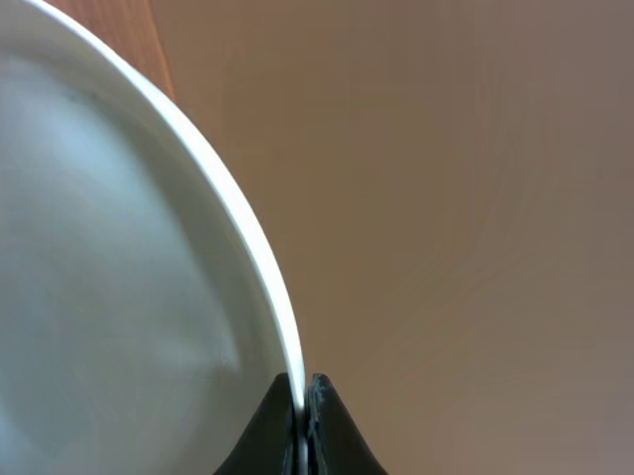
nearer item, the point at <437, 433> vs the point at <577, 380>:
the point at <577, 380>
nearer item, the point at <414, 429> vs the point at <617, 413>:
the point at <617, 413>
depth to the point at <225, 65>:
50.7 cm
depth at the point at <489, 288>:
50.2 cm
